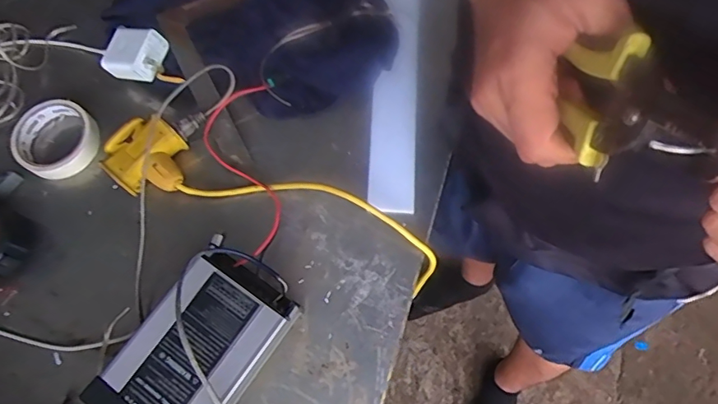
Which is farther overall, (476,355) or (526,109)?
(476,355)

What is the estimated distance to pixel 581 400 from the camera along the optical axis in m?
1.176

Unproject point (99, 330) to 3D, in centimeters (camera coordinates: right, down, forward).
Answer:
(-26.8, 13.3, 52.1)

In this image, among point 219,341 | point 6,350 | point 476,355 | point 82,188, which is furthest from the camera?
point 476,355

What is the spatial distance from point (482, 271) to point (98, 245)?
862 mm

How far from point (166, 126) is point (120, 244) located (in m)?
0.140

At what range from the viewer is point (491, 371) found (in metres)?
1.215

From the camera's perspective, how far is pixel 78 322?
0.521 m

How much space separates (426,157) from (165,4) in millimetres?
367

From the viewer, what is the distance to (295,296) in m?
0.516

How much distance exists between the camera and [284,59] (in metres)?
0.598

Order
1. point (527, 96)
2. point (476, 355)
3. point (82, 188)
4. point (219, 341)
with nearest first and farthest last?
point (527, 96), point (219, 341), point (82, 188), point (476, 355)

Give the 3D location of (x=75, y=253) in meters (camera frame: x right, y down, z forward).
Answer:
(-0.308, 0.055, 0.545)

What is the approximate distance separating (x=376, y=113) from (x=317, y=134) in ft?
0.233

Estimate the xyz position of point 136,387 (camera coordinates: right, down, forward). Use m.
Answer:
(-0.198, 0.166, 0.449)

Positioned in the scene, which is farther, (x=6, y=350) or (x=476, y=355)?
(x=476, y=355)

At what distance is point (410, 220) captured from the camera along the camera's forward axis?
1.768 feet

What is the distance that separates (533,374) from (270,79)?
0.762 meters

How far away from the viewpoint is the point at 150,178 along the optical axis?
546 mm

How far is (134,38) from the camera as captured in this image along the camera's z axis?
1.917ft

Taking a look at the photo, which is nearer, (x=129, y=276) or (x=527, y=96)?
(x=527, y=96)

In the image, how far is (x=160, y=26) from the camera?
595 millimetres

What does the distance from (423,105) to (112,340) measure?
410 millimetres
